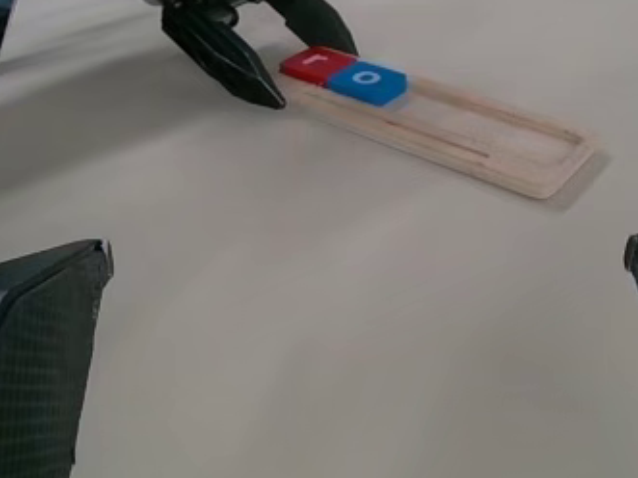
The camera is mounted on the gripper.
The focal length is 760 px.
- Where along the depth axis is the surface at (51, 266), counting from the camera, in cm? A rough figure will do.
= 8
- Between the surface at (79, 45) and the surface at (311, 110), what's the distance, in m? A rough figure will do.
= 0.18
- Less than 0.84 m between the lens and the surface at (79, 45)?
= Yep
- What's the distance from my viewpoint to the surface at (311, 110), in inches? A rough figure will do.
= 16
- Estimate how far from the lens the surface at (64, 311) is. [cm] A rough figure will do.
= 9
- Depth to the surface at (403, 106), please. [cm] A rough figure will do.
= 38
